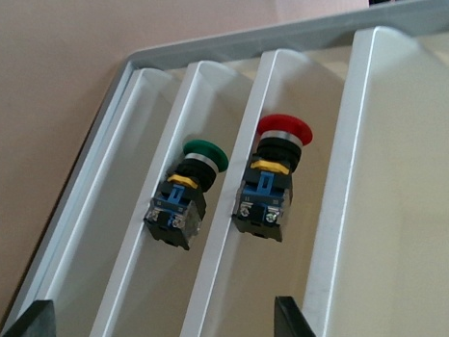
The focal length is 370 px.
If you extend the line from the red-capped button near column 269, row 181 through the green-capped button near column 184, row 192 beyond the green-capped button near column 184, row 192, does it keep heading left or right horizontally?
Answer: left
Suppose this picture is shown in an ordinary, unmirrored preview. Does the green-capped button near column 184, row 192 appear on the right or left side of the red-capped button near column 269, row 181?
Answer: left
